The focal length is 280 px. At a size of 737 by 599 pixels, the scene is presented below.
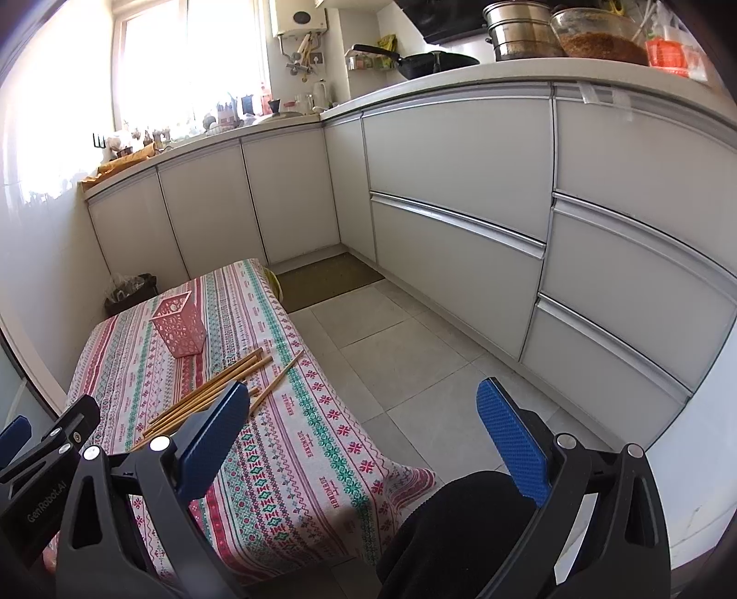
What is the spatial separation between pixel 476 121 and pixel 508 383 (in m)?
0.67

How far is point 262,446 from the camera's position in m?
0.30

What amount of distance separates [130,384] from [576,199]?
2.952 ft

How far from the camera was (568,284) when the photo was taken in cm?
44.7

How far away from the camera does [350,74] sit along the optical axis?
1.24 meters

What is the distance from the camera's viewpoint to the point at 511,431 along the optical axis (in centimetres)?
7.8

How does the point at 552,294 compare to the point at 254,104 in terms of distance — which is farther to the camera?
the point at 254,104

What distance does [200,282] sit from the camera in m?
0.72

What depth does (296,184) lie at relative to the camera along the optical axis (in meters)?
1.23

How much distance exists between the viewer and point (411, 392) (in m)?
0.73

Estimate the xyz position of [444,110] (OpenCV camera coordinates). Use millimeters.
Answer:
(195, -466, 544)

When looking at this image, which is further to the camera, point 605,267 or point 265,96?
point 265,96

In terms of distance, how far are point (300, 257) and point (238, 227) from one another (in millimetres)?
363

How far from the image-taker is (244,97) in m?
1.29

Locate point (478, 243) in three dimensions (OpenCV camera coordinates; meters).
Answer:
(0.281, -0.149, 0.645)

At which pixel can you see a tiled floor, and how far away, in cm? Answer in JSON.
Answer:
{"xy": [406, 350], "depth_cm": 87.2}

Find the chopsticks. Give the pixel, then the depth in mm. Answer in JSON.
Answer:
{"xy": [207, 394], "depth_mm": 375}

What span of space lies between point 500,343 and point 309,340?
2.035 ft

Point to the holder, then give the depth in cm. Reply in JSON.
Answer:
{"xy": [178, 326], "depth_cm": 43.4}

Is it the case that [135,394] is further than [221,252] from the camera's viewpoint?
No
